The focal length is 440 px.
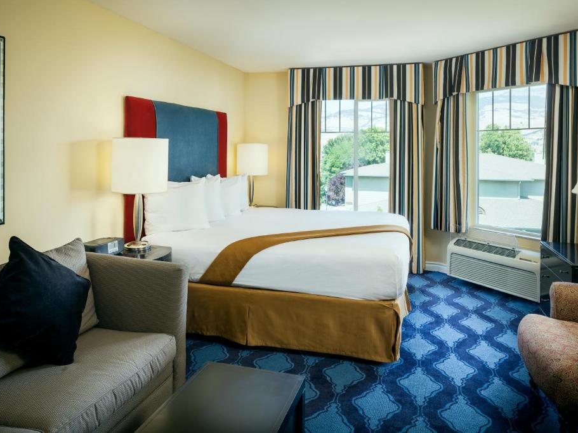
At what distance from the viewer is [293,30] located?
3846 millimetres

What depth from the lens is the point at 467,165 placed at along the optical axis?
4878mm

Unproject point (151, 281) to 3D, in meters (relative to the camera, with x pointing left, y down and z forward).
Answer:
(0.69, 0.33, 2.22)

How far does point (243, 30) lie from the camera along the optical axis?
385cm

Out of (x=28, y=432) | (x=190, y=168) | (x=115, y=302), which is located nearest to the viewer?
(x=28, y=432)

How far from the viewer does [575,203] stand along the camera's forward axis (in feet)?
12.9

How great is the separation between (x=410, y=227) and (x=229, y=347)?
2996 mm

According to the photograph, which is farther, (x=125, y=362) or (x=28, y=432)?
(x=125, y=362)

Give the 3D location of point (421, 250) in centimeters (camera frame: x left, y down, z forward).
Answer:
(-157, 40, 521)

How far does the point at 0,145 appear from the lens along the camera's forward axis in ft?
8.12

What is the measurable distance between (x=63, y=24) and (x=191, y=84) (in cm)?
165

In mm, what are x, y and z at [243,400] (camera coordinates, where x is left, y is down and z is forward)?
(174, 709, 1695)

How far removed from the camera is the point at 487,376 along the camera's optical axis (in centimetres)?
270

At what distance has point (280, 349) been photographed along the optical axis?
3.05 meters

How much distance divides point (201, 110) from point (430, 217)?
9.74 ft

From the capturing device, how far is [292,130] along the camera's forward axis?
18.2ft

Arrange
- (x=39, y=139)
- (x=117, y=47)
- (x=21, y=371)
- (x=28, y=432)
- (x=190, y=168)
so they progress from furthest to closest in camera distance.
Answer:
1. (x=190, y=168)
2. (x=117, y=47)
3. (x=39, y=139)
4. (x=21, y=371)
5. (x=28, y=432)

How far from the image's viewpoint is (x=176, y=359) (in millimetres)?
2229

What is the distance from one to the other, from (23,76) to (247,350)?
2.23m

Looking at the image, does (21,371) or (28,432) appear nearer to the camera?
(28,432)

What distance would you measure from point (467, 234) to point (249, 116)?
307 centimetres

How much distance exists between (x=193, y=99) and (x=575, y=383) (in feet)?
12.9

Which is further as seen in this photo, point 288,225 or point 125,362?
point 288,225
